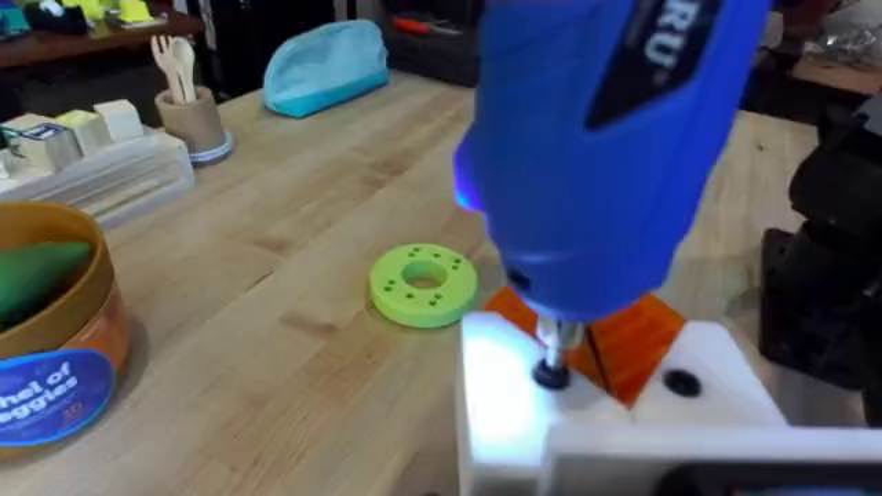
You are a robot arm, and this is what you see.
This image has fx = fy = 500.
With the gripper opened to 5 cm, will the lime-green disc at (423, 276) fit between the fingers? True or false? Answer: false
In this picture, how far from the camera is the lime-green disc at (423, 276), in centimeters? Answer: about 43.1 cm
